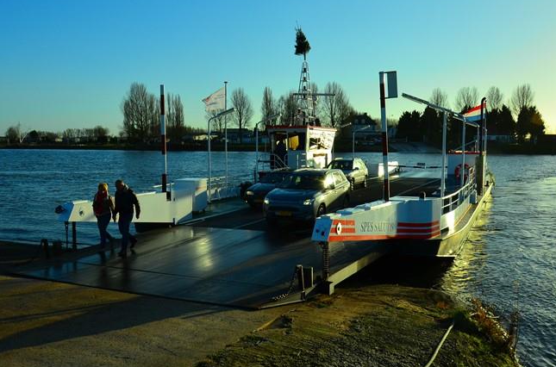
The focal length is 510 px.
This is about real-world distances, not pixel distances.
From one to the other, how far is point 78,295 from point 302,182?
906 centimetres

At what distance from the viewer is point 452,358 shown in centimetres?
712

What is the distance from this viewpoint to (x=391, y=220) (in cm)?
1224

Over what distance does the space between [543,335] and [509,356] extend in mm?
2417

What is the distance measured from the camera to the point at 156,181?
53.9 metres

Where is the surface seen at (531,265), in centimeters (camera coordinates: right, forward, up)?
(798, 1622, -260)

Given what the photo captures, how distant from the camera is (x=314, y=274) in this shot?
34.1 feet

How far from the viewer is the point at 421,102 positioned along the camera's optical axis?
13.3m

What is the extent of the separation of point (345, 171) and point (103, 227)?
17.2 m

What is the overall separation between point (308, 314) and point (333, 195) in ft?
28.4

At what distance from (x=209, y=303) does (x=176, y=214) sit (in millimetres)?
8269

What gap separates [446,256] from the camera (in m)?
14.2

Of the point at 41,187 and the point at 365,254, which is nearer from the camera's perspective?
the point at 365,254

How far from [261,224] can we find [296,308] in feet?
26.4

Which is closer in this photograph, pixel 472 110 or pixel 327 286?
pixel 327 286

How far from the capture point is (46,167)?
76.0 metres

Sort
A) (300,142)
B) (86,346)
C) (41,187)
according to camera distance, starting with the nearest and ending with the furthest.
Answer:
1. (86,346)
2. (300,142)
3. (41,187)

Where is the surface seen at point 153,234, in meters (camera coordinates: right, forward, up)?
(-3.61, 14.79, -1.48)

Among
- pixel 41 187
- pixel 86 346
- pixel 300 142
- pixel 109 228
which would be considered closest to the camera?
pixel 86 346

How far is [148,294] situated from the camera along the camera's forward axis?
9.01 meters

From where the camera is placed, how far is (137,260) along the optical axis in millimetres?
11520

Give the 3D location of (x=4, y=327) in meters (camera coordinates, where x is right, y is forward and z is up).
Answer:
(-3.84, 7.18, -2.03)

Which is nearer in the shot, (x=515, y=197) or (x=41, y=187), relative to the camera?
(x=515, y=197)
